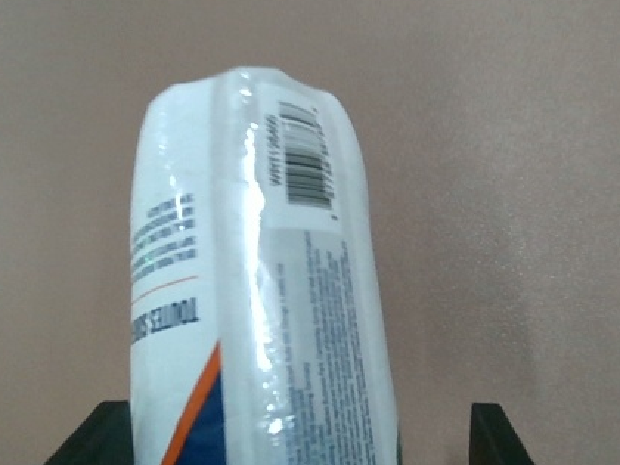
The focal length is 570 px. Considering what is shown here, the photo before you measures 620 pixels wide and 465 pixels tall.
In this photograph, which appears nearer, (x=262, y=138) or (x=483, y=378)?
(x=262, y=138)

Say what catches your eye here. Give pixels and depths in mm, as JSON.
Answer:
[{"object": "barcode", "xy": [307, 155], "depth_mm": 148}]

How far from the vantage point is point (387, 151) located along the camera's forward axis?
0.703 ft

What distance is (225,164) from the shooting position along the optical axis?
142 mm

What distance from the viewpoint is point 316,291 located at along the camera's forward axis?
133mm

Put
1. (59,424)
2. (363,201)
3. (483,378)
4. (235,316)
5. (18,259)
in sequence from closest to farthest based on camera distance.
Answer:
1. (235,316)
2. (363,201)
3. (483,378)
4. (59,424)
5. (18,259)

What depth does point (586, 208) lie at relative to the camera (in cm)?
19.0

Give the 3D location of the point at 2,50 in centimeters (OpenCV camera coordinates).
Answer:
(-14.8, -8.8, 28.0)

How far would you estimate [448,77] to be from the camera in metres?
0.217

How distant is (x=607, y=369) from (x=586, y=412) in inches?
0.58

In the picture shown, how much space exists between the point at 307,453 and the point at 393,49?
164mm

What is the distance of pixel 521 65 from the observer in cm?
21.1

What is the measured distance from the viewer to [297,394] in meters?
0.123

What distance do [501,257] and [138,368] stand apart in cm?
12.1

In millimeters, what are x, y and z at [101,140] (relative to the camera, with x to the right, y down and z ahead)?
(-89, -39, 249)

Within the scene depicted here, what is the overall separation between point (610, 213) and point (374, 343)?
103 millimetres

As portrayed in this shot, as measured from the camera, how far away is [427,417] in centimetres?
18.3

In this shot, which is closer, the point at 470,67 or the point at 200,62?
the point at 470,67
